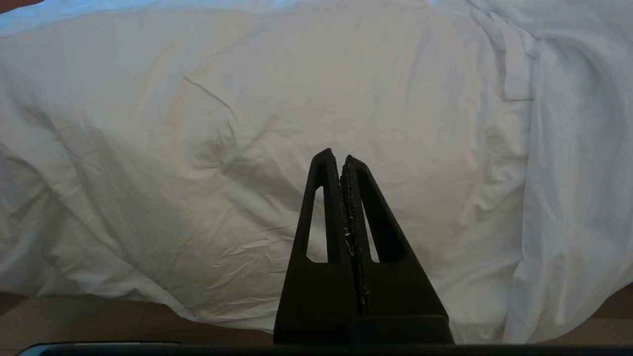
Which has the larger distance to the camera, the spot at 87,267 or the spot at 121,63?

the spot at 87,267

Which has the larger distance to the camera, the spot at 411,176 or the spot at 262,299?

the spot at 262,299

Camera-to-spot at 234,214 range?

~384 millimetres

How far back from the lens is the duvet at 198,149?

~373 millimetres

